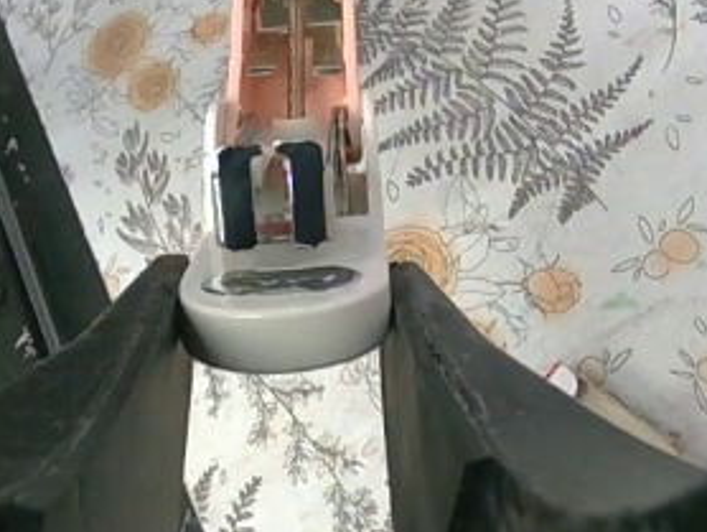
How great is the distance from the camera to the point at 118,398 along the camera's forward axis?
9.3 cm

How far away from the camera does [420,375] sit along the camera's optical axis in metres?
0.10

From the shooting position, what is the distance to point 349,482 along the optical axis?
14.08 inches

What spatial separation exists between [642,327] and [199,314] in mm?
245

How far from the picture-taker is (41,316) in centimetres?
45.4

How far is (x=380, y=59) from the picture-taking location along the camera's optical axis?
0.42 m

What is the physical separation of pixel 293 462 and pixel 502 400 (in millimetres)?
283

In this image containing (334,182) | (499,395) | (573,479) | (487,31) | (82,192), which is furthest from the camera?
(82,192)

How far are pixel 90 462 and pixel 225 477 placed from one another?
0.31 metres

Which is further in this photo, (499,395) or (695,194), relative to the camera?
(695,194)

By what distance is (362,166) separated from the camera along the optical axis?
15.6 centimetres

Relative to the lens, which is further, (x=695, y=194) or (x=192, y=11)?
(x=192, y=11)

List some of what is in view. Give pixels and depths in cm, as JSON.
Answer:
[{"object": "stapler", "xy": [288, 85], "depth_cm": 17.5}]

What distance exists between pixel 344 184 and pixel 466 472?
0.08 meters

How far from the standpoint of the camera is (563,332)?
0.34 metres

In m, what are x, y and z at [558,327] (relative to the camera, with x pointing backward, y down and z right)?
(-0.347, 0.020, 0.069)

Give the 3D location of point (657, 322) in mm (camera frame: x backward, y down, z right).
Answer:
(-333, 18, 98)

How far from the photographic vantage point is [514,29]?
0.40m
